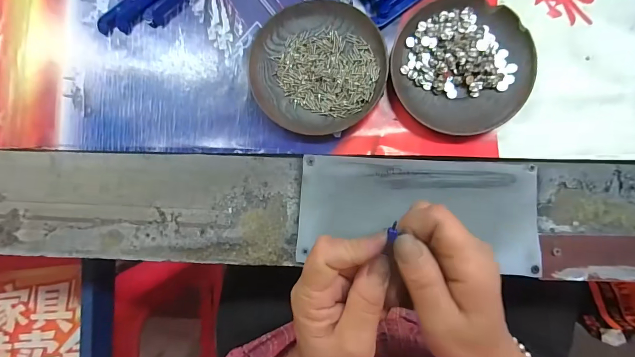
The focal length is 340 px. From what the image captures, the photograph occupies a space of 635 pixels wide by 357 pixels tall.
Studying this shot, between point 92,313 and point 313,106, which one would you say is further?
point 92,313

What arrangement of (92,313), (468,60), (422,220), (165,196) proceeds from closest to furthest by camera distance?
(422,220) → (468,60) → (165,196) → (92,313)

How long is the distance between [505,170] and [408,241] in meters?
0.146

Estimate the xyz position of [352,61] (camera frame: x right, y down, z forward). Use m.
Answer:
(0.030, -0.103, 0.302)

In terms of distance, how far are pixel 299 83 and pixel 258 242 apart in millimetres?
146

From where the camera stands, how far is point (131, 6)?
0.315 meters

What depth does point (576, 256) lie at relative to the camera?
289mm

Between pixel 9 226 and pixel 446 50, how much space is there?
43.0cm

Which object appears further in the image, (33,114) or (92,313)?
(92,313)

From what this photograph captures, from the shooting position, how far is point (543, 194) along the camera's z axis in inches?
11.69

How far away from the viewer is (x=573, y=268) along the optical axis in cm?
28.9

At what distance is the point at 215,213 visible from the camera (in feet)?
1.019

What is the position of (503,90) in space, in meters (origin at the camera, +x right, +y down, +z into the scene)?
(0.155, -0.074, 0.290)

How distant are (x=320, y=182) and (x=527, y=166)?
174mm

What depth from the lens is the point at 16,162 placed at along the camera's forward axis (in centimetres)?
32.3

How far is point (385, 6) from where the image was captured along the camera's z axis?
0.303 metres

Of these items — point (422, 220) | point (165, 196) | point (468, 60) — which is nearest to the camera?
point (422, 220)

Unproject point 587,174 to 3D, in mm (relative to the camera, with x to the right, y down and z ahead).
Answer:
(228, -3, 294)

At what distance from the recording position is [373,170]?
297 mm

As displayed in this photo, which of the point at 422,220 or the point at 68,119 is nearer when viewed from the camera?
the point at 422,220

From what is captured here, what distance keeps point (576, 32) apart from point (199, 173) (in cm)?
35.3

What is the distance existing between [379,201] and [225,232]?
0.140 m

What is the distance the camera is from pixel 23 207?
0.323 metres
